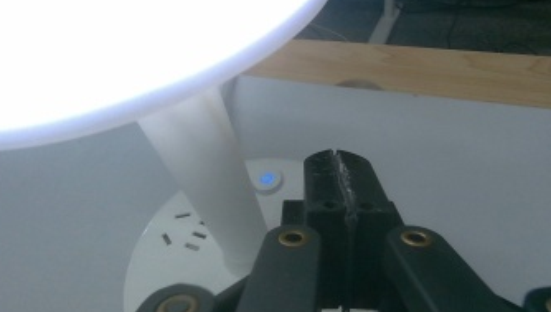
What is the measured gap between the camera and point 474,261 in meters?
0.17

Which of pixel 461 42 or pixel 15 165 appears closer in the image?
pixel 15 165

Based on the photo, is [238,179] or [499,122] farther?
[499,122]

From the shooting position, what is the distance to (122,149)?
268 millimetres

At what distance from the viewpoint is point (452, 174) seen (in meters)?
0.20

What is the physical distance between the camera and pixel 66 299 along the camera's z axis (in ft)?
0.63

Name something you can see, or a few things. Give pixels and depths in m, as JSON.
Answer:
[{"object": "small blue button", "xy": [268, 180], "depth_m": 0.182}, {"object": "stem", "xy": [197, 180], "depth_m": 0.107}]

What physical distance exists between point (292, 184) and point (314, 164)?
8.6 cm

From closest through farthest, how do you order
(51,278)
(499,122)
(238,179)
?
(238,179)
(51,278)
(499,122)

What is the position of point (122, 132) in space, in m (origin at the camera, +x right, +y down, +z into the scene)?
(-0.116, -0.018, 0.282)

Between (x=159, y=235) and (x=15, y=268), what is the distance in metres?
0.10

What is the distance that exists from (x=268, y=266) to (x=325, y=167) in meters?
0.04

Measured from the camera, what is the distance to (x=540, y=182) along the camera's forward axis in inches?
7.42

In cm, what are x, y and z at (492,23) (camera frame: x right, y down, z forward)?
(86.7, -52.7, 138.0)

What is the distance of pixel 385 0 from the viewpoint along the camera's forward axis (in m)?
1.57

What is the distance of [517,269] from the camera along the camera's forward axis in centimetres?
15.9

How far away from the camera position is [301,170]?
187mm

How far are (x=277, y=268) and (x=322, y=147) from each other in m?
0.18
